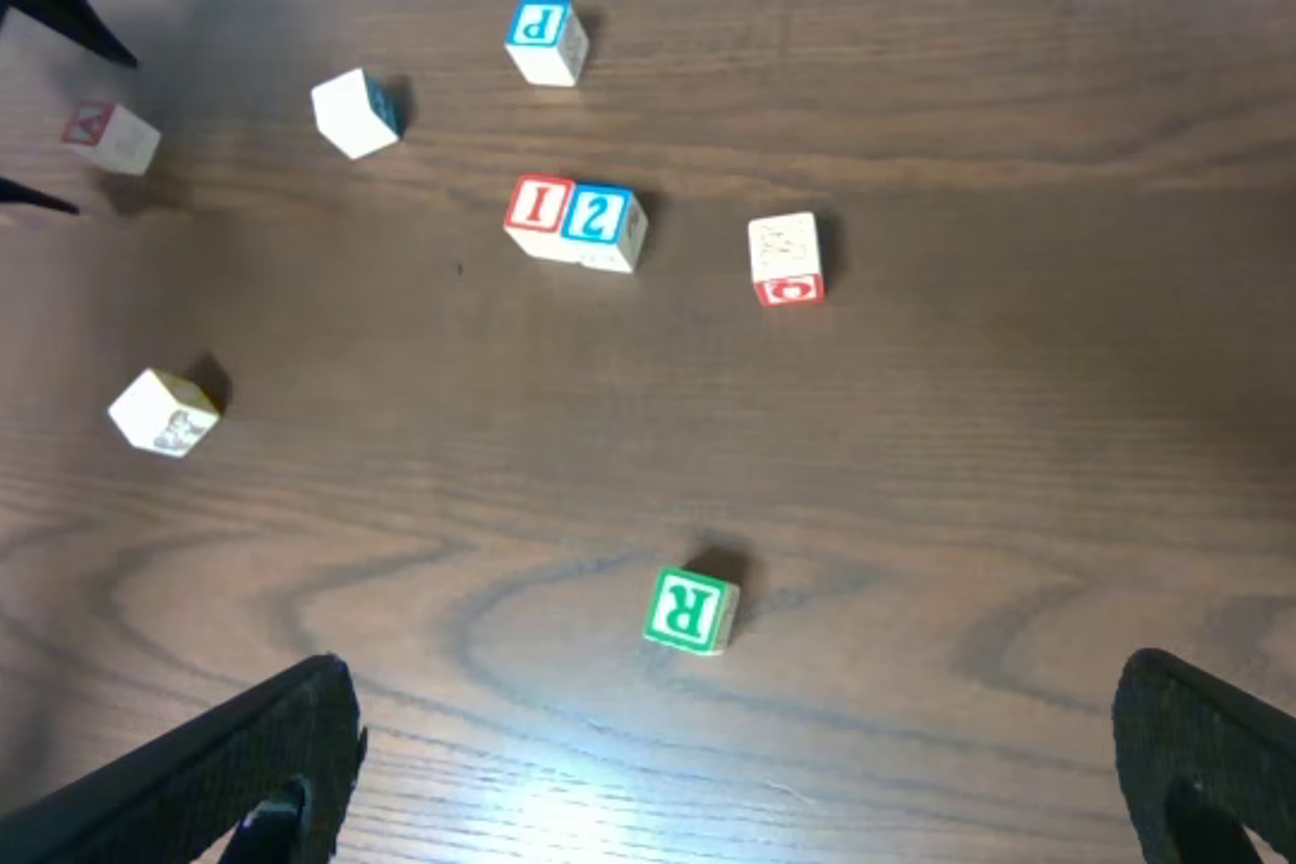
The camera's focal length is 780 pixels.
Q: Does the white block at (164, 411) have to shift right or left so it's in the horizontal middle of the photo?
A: right
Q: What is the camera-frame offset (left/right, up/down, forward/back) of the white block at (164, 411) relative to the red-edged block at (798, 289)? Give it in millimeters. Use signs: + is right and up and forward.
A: (-316, -54, 38)
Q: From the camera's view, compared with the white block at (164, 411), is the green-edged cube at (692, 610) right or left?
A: right
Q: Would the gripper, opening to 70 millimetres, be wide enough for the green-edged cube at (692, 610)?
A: yes
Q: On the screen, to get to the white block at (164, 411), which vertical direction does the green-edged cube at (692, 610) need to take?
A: up
